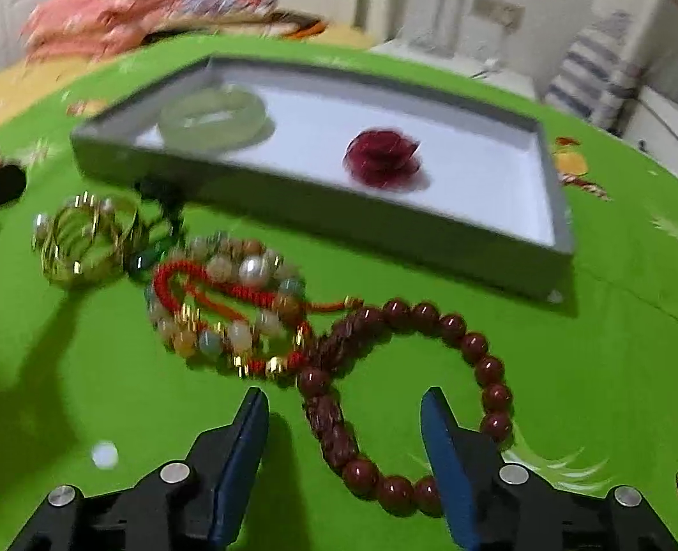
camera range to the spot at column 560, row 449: 123 mm
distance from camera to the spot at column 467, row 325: 161 mm
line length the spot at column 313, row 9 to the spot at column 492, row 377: 1522 mm
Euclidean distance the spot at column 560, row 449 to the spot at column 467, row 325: 66 mm
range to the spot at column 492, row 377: 136 mm
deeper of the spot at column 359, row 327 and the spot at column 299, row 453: The spot at column 359, row 327
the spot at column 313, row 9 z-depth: 1237 mm
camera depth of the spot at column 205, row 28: 944 mm
